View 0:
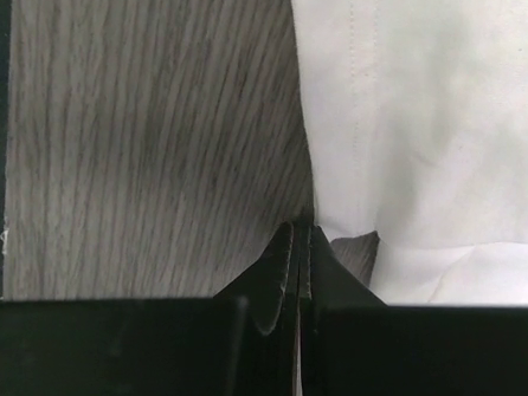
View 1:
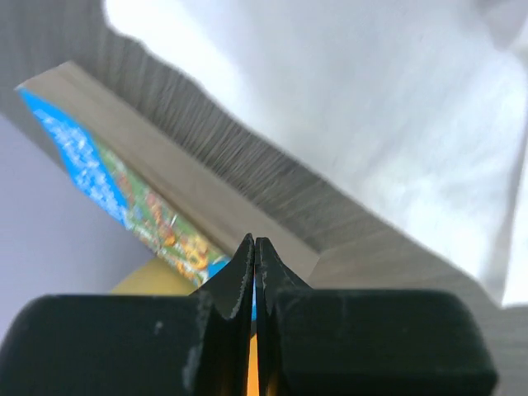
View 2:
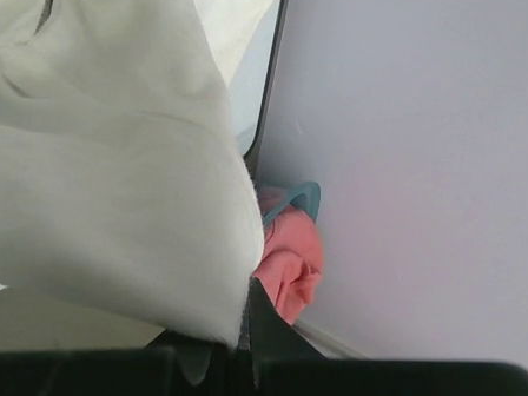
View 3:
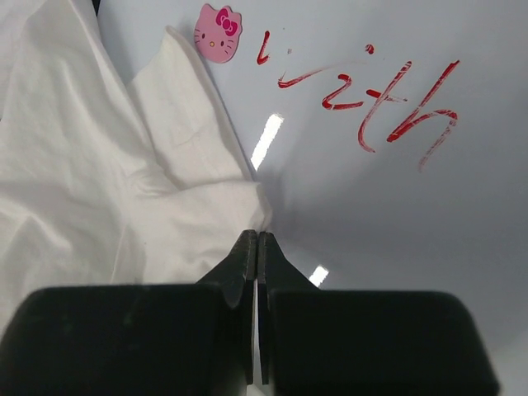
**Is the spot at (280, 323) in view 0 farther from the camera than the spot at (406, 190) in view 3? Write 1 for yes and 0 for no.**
0

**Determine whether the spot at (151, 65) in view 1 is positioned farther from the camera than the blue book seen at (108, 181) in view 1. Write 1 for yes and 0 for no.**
0

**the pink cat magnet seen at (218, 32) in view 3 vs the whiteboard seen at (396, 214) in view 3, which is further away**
The pink cat magnet.

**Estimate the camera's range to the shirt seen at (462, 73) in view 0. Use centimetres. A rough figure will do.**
12cm.

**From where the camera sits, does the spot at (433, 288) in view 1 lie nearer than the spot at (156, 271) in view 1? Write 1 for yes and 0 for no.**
1

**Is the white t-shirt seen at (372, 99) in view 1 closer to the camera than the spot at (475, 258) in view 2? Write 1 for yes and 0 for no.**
1

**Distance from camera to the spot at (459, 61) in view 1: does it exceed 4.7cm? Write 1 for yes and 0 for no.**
1

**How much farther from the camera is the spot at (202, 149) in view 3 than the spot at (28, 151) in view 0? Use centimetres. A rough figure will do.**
4cm.

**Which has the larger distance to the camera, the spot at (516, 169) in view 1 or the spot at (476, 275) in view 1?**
The spot at (476, 275) in view 1.

